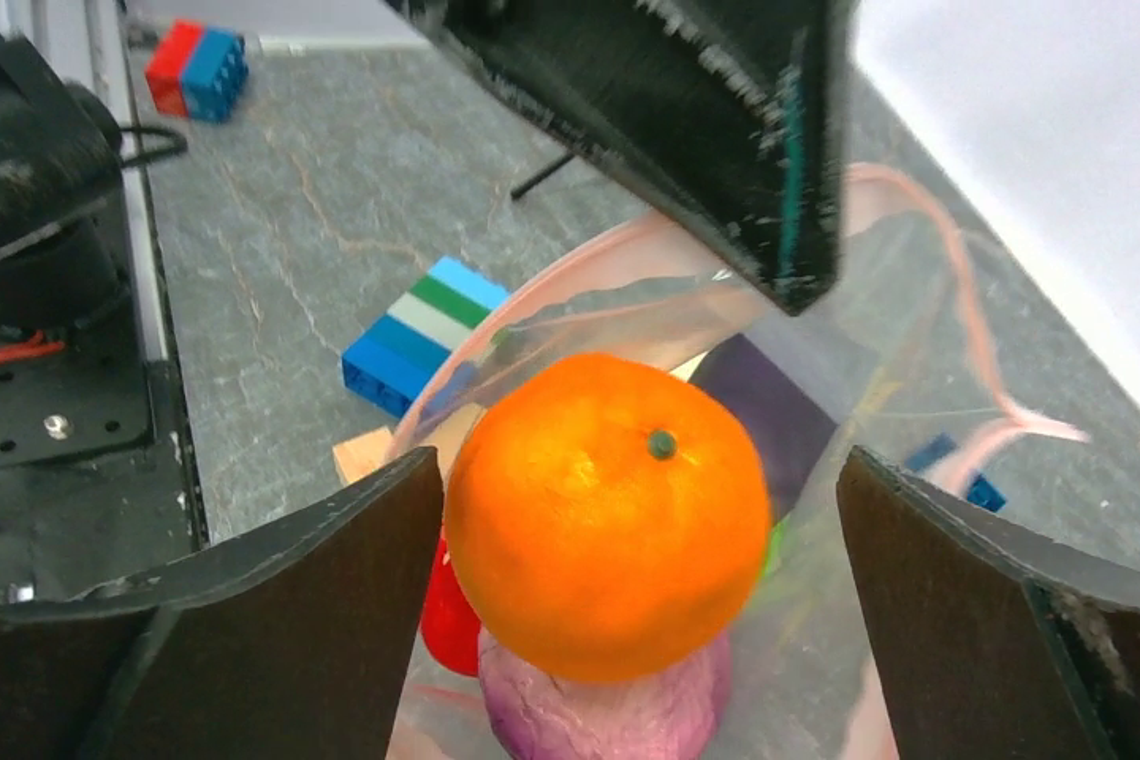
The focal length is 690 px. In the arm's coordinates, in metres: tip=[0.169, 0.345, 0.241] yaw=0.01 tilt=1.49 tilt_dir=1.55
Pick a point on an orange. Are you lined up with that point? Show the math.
Orange: at (610, 515)
Going straight down, the gripper lands at: (640, 459)
Error right in the picture ≈ -0.008 m
Error up in the picture ≈ -0.018 m
Picture right, in the arm's axes = (cos(yaw), sin(yaw)) = (cos(0.01), sin(0.01)) = (1.000, 0.010)
Picture up, in the arm's axes = (-sin(yaw), cos(yaw)) = (-0.010, 1.000)
Move = error right × picture right + error up × picture up = -0.008 × (1.000, 0.010) + (-0.018) × (-0.010, 1.000) = (-0.008, -0.018) m
New position = tip + move = (0.169, 0.345) + (-0.008, -0.018) = (0.161, 0.327) m
Length of the move = √((-0.008)² + (-0.018)²) = 0.01970 m
Lined up (within 0.02 m)? 0.01970 < 0.02, so yes
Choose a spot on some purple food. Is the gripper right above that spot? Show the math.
Purple food: at (648, 719)
Going straight down, the gripper lands at: (640, 459)
Error right in the picture ≈ 0.018 m
Error up in the picture ≈ -0.044 m
Picture right, in the arm's axes = (cos(yaw), sin(yaw)) = (cos(0.01), sin(0.01)) = (1.000, 0.010)
Picture up, in the arm's axes = (-sin(yaw), cos(yaw)) = (-0.010, 1.000)
Move = error right × picture right + error up × picture up = 0.018 × (1.000, 0.010) + (-0.044) × (-0.010, 1.000) = (0.018, -0.044) m
New position = tip + move = (0.169, 0.345) + (0.018, -0.044) = (0.187, 0.301) m
Length of the move = √(0.018² + (-0.044)²) = 0.048 m
Lined up (within 0.02 m)? 0.048 ≥ 0.02, so no
